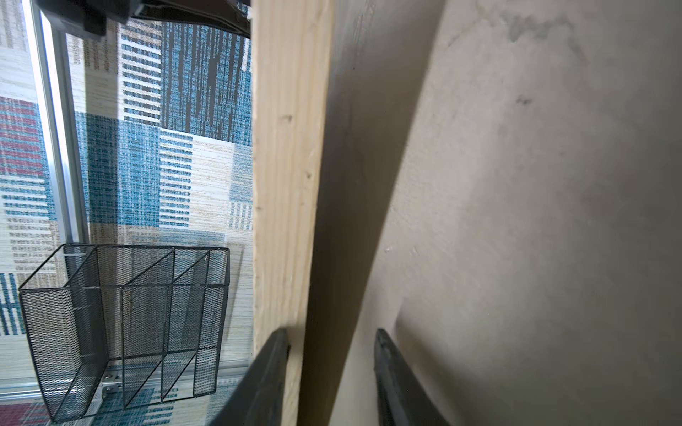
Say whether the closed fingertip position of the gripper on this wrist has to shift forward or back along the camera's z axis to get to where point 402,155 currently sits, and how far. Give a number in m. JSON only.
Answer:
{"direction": "forward", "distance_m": 0.027}

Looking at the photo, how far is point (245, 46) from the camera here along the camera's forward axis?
0.477m

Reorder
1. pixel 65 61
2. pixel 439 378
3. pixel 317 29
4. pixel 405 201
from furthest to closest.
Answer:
pixel 65 61 > pixel 405 201 > pixel 439 378 > pixel 317 29

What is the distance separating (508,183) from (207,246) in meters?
0.598

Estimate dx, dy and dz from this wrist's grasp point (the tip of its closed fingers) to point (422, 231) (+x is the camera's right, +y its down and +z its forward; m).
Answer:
(0.041, -0.041, 0.008)

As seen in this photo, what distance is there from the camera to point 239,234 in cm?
61.3

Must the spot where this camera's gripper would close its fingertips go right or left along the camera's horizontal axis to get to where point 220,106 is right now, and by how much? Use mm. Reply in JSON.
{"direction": "left", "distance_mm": 226}

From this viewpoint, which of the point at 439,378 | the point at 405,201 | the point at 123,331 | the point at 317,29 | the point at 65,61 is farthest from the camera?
the point at 123,331

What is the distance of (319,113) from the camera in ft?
0.222

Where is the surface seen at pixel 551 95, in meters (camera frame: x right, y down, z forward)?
(0.061, -0.028, 0.064)

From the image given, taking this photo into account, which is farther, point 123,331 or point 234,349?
point 234,349

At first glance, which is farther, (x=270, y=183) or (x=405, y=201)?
(x=405, y=201)

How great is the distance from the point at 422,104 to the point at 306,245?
82 mm

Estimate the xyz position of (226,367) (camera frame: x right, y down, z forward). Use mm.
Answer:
(-319, 474, 751)

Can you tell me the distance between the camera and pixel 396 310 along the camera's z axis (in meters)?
0.112

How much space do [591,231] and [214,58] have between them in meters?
0.578

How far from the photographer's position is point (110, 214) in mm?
521

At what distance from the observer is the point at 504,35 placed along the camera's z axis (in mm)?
78

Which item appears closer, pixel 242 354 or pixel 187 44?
pixel 187 44

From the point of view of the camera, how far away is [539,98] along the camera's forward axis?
0.067m

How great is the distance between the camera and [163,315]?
0.622 m

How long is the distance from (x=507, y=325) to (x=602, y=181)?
0.041 m

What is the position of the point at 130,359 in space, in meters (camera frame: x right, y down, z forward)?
(-0.530, 0.385, 0.639)

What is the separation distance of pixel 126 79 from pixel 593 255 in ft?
2.084

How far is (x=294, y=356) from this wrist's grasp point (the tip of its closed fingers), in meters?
0.015

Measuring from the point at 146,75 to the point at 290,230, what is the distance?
1.833 ft

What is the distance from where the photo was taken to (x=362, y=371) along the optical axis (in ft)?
0.440
